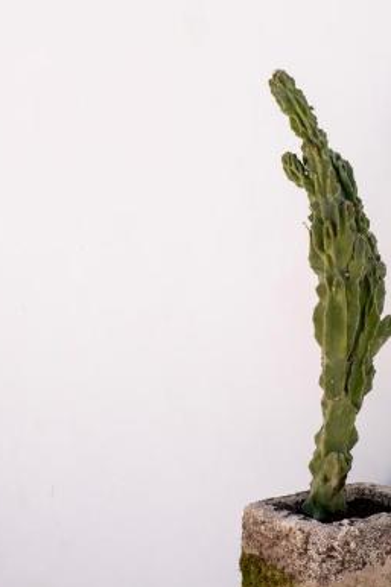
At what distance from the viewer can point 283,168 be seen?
16.6 ft

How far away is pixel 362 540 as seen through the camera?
4804 mm

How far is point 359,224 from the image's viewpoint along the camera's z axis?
15.9 feet

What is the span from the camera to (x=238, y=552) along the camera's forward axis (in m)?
5.63

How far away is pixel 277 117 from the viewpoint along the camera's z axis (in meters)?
5.45
